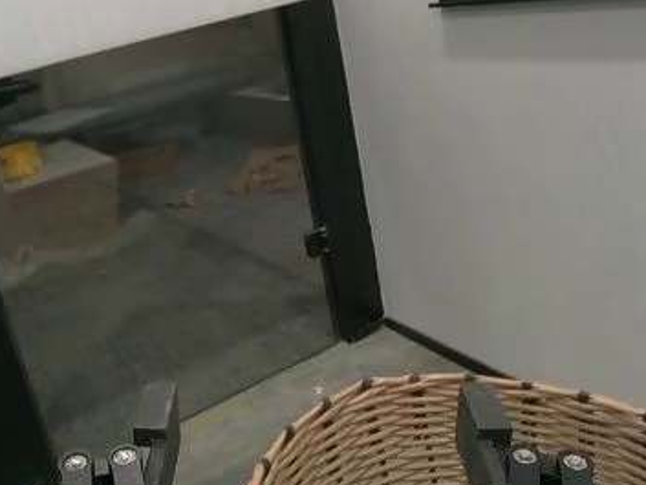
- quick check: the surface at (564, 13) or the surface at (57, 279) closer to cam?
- the surface at (564, 13)
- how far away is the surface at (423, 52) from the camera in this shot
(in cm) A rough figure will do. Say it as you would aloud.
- one hundred seventy-one centimetres
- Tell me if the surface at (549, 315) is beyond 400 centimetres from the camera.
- no
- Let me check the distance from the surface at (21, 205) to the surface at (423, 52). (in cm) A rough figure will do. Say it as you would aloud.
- one hundred two centimetres
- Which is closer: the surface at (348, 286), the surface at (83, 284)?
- the surface at (83, 284)
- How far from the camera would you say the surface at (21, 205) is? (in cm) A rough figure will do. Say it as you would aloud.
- one hundred sixty-five centimetres
